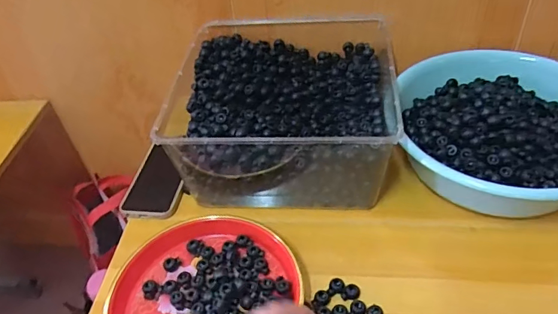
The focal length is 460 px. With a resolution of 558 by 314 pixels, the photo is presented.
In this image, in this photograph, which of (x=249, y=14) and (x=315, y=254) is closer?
(x=315, y=254)

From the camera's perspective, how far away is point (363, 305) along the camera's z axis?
51.6 cm

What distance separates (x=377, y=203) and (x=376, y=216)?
0.070 ft

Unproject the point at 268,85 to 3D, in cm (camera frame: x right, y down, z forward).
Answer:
(-1.6, -10.6, 69.2)

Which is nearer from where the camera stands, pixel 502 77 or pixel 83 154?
pixel 502 77

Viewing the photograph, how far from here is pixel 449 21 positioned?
67.0 cm

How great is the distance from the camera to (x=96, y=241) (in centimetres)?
89.3

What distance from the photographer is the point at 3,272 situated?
1.025 m

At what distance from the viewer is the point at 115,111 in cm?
88.4

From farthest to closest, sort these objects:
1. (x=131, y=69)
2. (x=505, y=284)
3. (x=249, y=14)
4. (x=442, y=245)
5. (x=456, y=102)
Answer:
(x=131, y=69)
(x=249, y=14)
(x=456, y=102)
(x=442, y=245)
(x=505, y=284)

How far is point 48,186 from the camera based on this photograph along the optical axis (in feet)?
3.485

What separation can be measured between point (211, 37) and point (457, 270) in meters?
0.478

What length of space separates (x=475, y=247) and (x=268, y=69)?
1.245 feet

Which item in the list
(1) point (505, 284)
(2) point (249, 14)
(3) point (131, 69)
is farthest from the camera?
(3) point (131, 69)

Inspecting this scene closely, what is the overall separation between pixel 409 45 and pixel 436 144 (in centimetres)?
19.3

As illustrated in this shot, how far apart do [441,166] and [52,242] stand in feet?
3.027

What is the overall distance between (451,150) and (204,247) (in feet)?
1.084

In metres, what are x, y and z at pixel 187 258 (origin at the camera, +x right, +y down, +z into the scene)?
(-0.115, 0.127, 0.581)

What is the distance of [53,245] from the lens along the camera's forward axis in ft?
3.594

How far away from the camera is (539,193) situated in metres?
0.533

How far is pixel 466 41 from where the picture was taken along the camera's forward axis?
0.682 m

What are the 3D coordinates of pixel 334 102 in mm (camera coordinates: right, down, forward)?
(83, -82, 698)

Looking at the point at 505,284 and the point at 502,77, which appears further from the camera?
the point at 502,77
